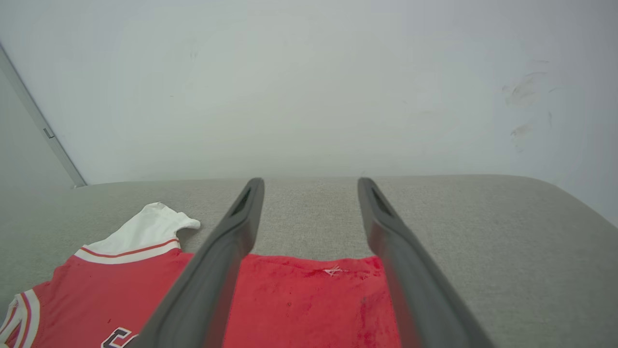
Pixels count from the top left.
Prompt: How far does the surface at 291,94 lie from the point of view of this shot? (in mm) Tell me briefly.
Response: Seen from the camera, the surface at 291,94 lies at a depth of 576 millimetres.

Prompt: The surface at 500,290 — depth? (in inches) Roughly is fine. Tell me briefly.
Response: The estimated depth of the surface at 500,290 from the camera is 9 inches.

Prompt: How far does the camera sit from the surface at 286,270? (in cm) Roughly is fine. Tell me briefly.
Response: In camera coordinates, the surface at 286,270 has a depth of 27 centimetres.

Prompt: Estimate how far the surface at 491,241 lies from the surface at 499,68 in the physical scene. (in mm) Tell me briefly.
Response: Measured in 3D, the distance from the surface at 499,68 to the surface at 491,241 is 395 millimetres.

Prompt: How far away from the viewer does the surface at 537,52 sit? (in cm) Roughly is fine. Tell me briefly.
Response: From the lens, the surface at 537,52 is about 45 centimetres away.

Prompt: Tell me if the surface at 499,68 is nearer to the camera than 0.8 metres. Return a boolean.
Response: true

